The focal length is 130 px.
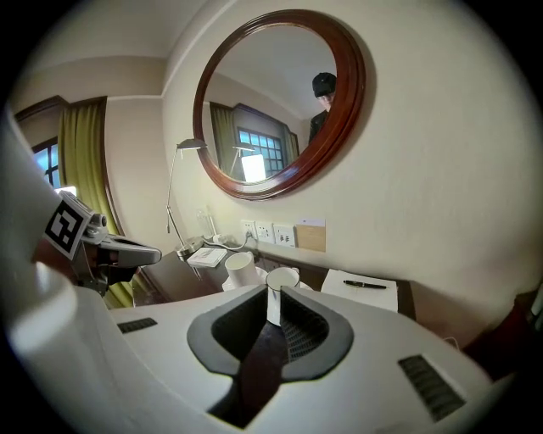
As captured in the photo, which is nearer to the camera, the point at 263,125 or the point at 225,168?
the point at 263,125

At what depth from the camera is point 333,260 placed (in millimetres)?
398

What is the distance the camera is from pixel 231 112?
1.336ft

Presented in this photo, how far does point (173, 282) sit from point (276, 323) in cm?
45.6

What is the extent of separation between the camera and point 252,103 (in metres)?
0.347

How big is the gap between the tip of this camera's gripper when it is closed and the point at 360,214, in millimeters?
321

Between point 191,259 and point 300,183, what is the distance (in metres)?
0.596

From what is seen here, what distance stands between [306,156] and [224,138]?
0.385 m

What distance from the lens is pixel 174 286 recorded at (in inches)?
15.86

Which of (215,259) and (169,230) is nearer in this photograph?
(215,259)

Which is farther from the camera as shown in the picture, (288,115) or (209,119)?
(209,119)

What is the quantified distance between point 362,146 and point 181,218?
1549mm

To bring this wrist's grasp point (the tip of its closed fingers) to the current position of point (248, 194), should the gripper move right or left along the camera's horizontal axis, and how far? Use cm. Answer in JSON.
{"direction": "left", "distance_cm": 8.9}

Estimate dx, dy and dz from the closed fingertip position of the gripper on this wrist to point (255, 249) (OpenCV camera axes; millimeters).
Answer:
(-77, 95, 509)

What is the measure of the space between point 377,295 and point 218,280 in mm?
514

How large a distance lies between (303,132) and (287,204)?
228 millimetres

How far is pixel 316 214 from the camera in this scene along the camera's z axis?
38.1 cm

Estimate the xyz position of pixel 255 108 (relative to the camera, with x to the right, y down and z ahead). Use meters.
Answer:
(-0.057, -0.375, 0.348)

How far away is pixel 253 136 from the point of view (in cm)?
39.7

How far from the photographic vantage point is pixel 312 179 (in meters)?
0.353

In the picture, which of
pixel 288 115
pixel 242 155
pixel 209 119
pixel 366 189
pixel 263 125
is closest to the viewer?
pixel 366 189

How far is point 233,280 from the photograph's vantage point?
1.133 feet

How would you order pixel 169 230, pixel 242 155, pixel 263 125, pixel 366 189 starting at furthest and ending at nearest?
1. pixel 169 230
2. pixel 242 155
3. pixel 263 125
4. pixel 366 189

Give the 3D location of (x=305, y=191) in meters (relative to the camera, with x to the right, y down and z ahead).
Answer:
(0.100, -0.087, 0.377)

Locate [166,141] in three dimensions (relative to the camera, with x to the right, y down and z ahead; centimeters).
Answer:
(-103.1, -75.5, 91.6)

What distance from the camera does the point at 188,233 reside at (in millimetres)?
1229

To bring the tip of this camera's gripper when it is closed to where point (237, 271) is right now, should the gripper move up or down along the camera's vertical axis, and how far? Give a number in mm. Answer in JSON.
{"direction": "down", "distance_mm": 90}
